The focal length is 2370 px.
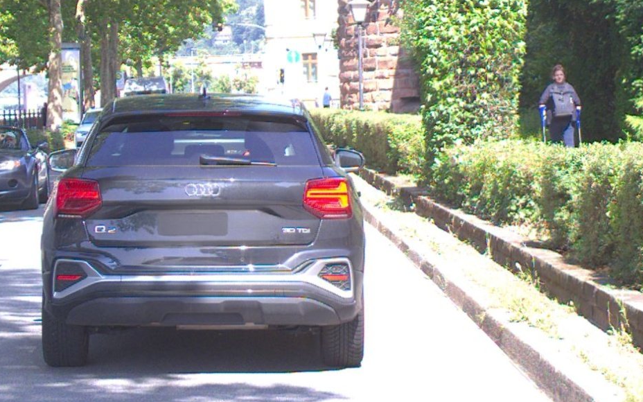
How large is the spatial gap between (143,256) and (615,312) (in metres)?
3.00

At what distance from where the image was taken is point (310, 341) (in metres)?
13.0

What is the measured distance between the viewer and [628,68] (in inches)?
1526

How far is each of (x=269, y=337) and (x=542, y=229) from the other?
25.9 ft

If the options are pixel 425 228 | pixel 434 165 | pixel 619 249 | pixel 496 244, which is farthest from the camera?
pixel 434 165

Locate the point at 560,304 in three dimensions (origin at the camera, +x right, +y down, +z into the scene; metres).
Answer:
(1.55, 0.67, 15.50)

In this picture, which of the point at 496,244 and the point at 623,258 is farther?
the point at 496,244

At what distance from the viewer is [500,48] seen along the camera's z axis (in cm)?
2656

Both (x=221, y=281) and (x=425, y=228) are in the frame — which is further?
(x=425, y=228)

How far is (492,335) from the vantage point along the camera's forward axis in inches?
596

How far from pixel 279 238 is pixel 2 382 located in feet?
5.57

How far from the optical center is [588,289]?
14.9 metres

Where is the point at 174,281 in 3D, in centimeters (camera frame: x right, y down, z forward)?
(-76, 41, 1231)

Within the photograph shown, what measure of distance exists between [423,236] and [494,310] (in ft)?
24.7

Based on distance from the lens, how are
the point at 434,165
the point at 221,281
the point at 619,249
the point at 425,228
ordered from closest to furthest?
the point at 221,281 → the point at 619,249 → the point at 425,228 → the point at 434,165

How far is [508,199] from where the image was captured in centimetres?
2167

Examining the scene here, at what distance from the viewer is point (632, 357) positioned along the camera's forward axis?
12342mm

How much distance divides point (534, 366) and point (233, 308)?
75.0 inches

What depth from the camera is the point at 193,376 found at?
12877 millimetres

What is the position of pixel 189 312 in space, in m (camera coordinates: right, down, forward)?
(-0.68, 0.57, 12.27)

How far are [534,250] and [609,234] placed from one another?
223 cm

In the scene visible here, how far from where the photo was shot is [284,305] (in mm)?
12228
